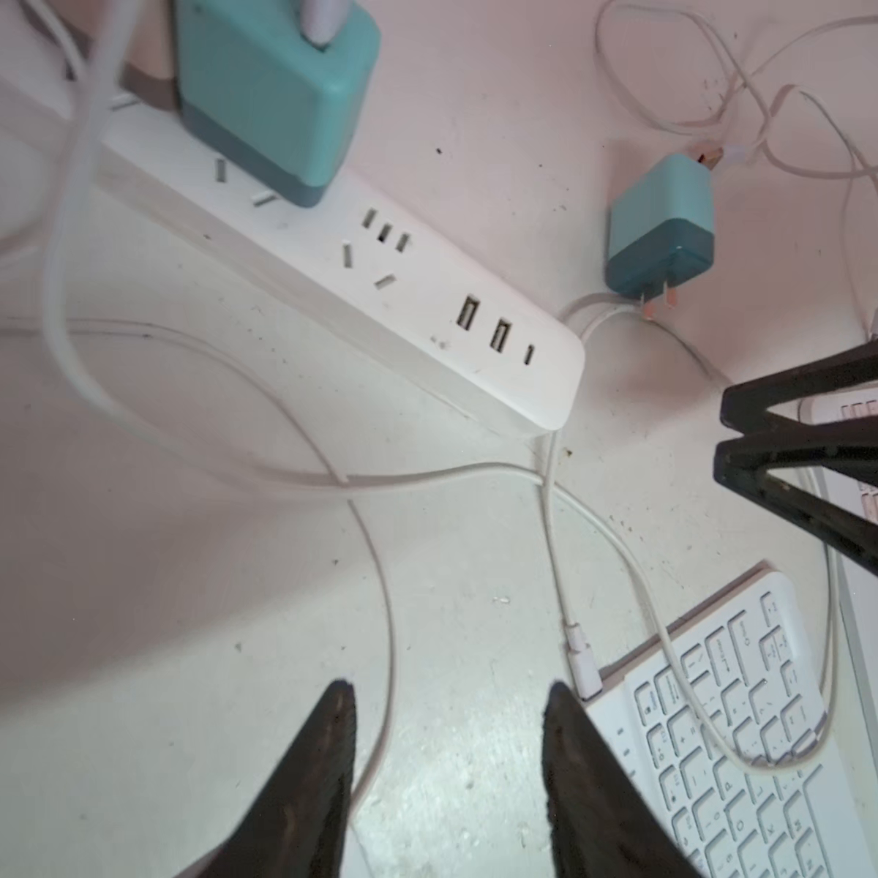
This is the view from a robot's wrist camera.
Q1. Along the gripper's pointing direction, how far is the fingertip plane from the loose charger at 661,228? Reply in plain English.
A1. The forward offset of the loose charger at 661,228 from the gripper's fingertips along the gripper's axis is 157 mm.

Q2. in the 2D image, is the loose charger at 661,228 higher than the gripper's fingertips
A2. Yes.

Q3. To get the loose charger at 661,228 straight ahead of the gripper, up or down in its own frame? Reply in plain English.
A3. For pointing at the loose charger at 661,228, the required vertical shift in the end effector's frame is up.

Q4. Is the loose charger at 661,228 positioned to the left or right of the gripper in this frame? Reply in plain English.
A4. Compared with the jaws, the loose charger at 661,228 is off to the right.

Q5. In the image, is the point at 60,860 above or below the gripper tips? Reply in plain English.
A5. The point at 60,860 appears below the gripper tips in the image.

